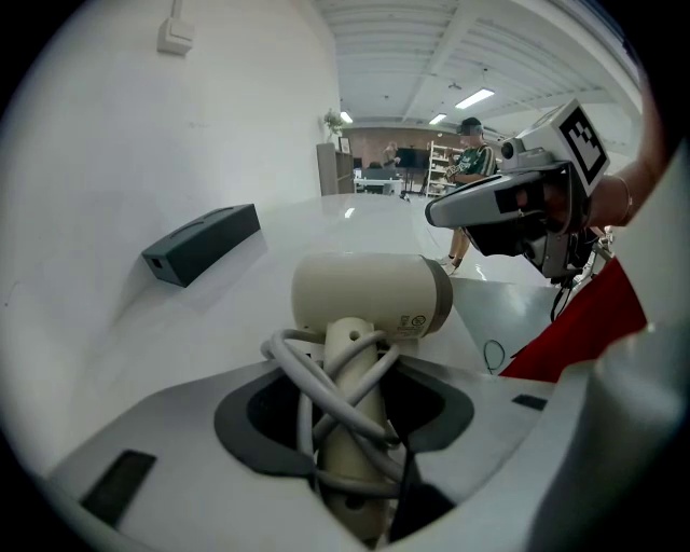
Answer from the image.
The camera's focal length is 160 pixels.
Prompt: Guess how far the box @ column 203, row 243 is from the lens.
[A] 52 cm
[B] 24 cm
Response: [B]

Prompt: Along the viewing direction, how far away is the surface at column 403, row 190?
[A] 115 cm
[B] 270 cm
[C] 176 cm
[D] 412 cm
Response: [D]

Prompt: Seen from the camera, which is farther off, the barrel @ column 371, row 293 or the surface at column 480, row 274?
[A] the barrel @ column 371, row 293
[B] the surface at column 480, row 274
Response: [B]

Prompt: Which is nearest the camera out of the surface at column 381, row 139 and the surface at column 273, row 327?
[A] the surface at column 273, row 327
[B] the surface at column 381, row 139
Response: [A]

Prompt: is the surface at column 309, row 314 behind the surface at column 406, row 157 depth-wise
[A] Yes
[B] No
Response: [B]

